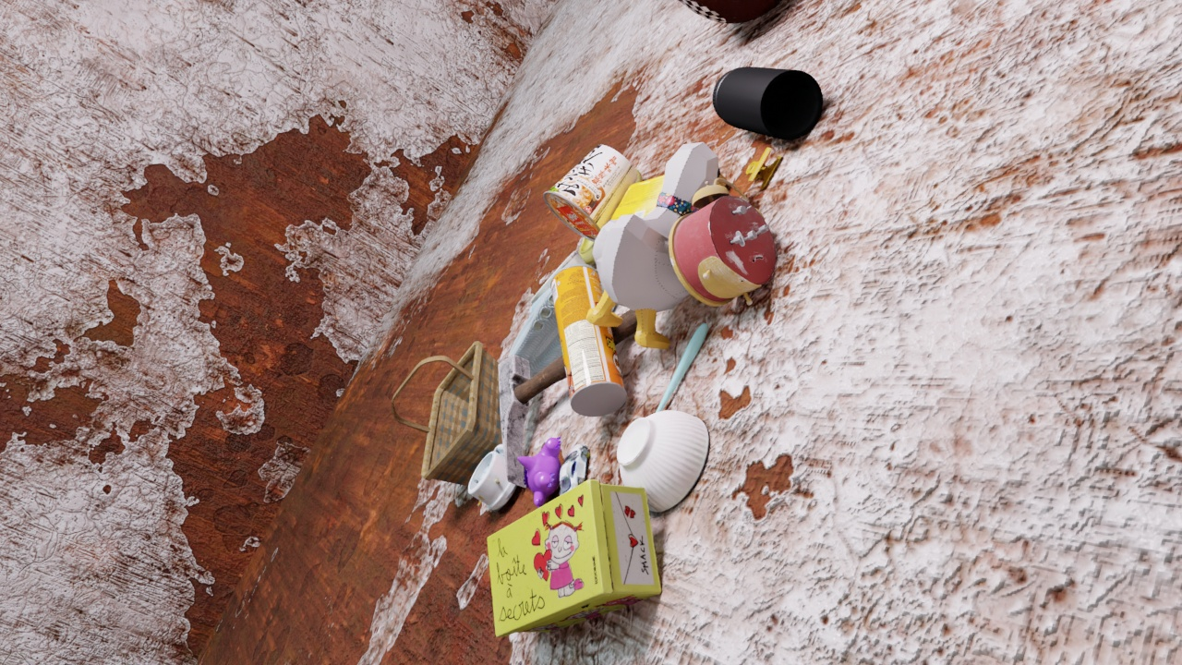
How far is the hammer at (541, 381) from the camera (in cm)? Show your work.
Edges: (630, 311), (510, 481)
Physical size across the view ≈ 30.7 cm
Apparent size = √((630 - 510)² + (481 - 311)²) = 208 px
Focal length ≈ 850 px
Distance = focal length × physical size / apparent size = 850 × 30.7 / 208 = 125.5 cm
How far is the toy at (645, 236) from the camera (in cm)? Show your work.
Edges: (697, 142), (646, 347)
Physical size across the view ≈ 26.9 cm
Apparent size = √((697 - 646)² + (347 - 142)²) = 211 px
Distance = focal length × physical size / apparent size = 850 × 26.9 / 211 = 108.4 cm
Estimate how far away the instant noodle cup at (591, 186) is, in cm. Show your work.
Edges: (623, 155), (563, 223)
Physical size across the view ≈ 14.9 cm
Apparent size = √((623 - 563)² + (223 - 155)²) = 91 px
Distance = focal length × physical size / apparent size = 850 × 14.9 / 91 = 139.2 cm
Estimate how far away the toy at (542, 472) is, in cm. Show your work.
Edges: (544, 442), (544, 502)
Physical size across the view ≈ 8.2 cm
Apparent size = 502 - 442 = 60 px
Distance = focal length × physical size / apparent size = 850 × 8.2 / 60 = 116.2 cm
